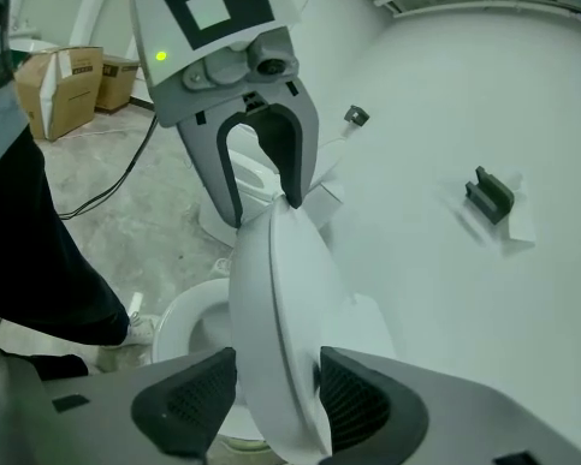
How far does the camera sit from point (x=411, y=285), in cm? 60.5 cm.
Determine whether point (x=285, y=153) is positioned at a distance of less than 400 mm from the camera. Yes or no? Yes.
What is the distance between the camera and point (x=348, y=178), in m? 1.164 m.
